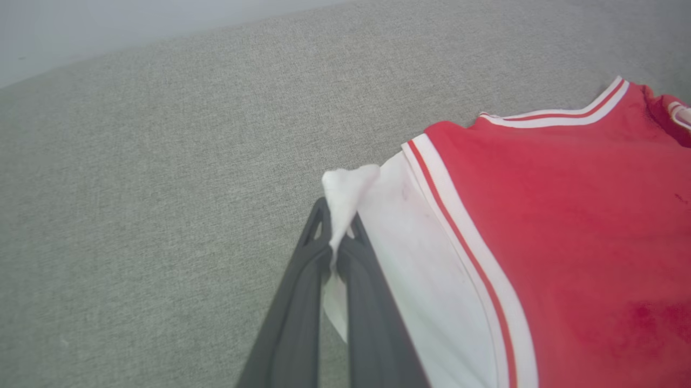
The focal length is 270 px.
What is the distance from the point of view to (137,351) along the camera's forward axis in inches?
5.41

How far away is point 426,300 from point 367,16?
278 millimetres

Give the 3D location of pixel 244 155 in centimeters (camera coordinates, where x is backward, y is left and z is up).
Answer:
(-19.0, 7.2, 2.2)

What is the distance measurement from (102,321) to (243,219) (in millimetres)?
96

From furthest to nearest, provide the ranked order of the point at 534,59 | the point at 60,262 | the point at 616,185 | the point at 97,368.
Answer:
the point at 534,59 > the point at 616,185 > the point at 60,262 > the point at 97,368

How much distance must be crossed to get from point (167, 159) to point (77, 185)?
0.216ft

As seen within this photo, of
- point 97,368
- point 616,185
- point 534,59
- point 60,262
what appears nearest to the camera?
point 97,368

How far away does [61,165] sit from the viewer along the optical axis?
0.618ft

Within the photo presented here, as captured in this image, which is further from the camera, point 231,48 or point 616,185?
point 231,48

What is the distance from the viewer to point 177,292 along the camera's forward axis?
150 mm

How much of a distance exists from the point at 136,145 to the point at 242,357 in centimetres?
16.9

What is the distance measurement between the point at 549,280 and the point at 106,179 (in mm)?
305

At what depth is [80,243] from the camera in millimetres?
162

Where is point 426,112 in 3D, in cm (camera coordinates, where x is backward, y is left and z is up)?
(-20.9, -6.5, 5.8)

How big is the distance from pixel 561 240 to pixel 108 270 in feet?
0.946

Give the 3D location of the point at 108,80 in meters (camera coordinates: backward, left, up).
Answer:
(-0.232, 0.215, 0.097)

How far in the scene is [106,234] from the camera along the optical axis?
164mm

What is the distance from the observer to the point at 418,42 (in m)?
0.253

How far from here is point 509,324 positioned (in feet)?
0.482

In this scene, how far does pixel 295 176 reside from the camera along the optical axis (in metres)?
0.183

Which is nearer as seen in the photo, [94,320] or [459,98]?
[94,320]

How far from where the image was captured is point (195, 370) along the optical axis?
13.5 centimetres
